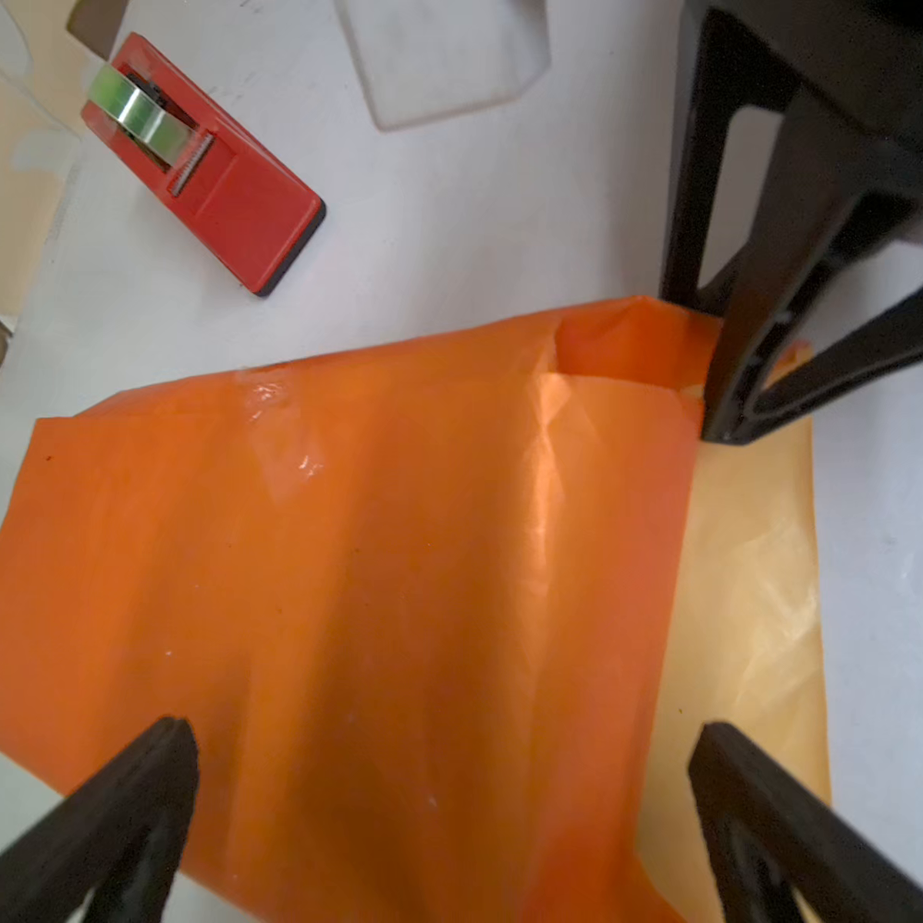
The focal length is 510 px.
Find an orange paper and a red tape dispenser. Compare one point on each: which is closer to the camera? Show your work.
Orange paper: pixel (352, 555), depth ≈ 12.6 cm
Red tape dispenser: pixel (183, 145), depth ≈ 26.0 cm
Comparison: 12.6 < 26.0
Answer: orange paper
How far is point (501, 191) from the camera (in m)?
0.237
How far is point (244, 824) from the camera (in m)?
0.121
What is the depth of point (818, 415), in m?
0.160
